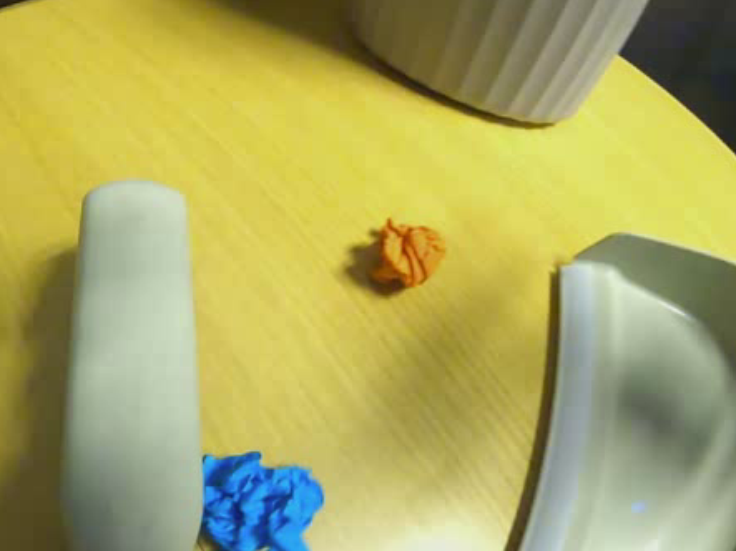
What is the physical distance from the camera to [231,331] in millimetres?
175

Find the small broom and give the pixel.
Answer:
[130,394]

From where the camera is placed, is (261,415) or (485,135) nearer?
(261,415)

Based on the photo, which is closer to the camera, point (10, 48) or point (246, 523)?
point (246, 523)

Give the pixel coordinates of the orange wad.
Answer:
(406, 254)

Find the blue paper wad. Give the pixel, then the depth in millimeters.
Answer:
(258,510), 130 millimeters

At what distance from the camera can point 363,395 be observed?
0.587 feet

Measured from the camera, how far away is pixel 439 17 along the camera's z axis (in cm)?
25.5

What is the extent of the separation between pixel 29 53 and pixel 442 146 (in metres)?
0.231

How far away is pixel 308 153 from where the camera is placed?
0.772 feet

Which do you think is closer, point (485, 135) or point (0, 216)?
point (0, 216)

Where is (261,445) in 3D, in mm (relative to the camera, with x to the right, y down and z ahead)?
(-31, 60, 157)

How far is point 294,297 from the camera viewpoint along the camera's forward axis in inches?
7.51

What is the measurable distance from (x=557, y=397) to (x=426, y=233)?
3.56 inches

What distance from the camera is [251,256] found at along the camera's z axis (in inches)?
7.68

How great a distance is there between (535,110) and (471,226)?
4.57 inches

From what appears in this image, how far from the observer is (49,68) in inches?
9.00

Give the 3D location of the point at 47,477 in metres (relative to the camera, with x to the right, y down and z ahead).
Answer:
(-0.093, 0.071, 0.128)

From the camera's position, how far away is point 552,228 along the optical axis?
0.262 m

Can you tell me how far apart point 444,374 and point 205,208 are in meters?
0.116
